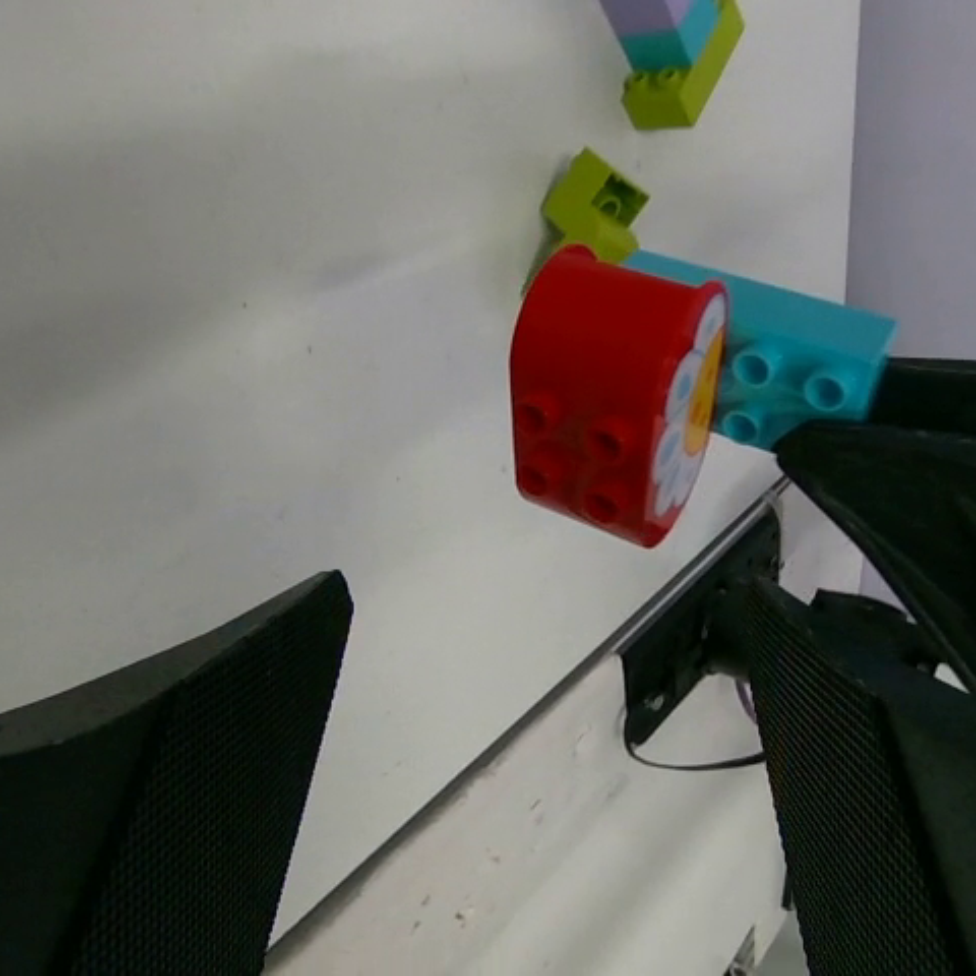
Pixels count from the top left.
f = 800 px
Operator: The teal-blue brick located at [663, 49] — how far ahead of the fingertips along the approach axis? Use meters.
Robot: Approx. 0.287 m.
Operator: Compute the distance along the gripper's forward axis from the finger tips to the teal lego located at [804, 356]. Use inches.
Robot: Approx. 1.8 in.
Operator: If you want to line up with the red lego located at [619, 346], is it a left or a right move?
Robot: Right.
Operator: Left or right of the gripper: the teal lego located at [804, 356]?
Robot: Right.
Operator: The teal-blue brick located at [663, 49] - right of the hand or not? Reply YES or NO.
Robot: YES.
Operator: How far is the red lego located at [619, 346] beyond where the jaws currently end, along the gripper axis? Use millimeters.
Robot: Approx. 30 mm.
